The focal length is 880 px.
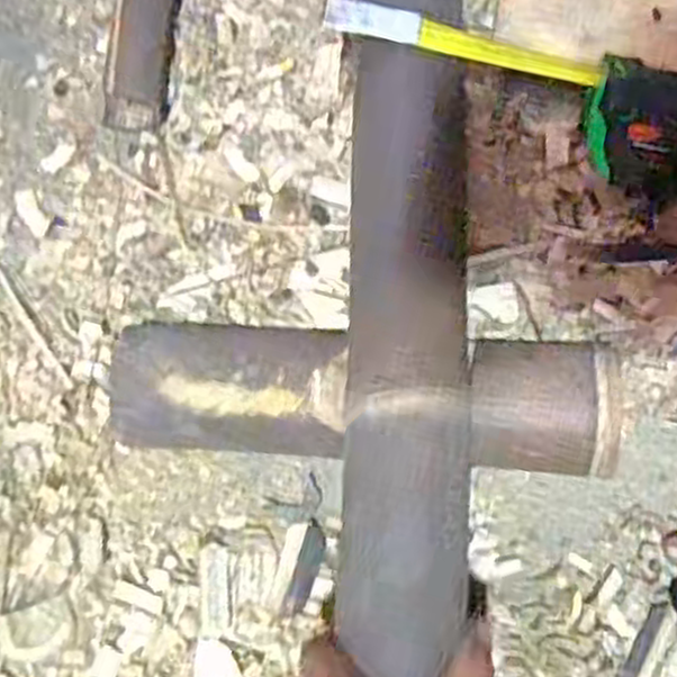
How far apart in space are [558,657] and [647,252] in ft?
0.873

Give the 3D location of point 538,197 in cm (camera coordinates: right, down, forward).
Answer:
(13.9, -9.8, 59.5)

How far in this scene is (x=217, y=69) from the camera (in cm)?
64.3

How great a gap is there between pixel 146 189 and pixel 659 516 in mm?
410

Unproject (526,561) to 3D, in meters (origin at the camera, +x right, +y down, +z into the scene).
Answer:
(0.120, 0.140, 0.547)

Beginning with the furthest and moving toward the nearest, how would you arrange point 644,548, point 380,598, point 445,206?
point 445,206 > point 644,548 > point 380,598

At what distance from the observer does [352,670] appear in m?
0.429

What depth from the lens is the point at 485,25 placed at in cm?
63.7

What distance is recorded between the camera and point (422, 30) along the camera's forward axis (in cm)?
52.2

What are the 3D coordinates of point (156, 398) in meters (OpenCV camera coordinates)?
(-0.106, 0.035, 0.538)

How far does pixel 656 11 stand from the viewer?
1.869ft

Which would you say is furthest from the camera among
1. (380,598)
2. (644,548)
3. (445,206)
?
(445,206)

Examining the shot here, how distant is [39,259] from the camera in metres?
0.624

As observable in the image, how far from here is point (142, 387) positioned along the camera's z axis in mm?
534

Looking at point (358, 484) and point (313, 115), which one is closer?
point (358, 484)

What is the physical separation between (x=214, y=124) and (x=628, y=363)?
332 millimetres

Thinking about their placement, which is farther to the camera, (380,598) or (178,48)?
(178,48)

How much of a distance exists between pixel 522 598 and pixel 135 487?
0.254 m

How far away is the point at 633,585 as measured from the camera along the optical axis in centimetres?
53.1

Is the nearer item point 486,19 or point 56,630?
point 56,630

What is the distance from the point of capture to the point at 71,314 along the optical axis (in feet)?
1.993

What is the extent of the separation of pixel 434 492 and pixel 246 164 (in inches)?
10.85

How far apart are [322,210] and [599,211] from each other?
19.1 centimetres
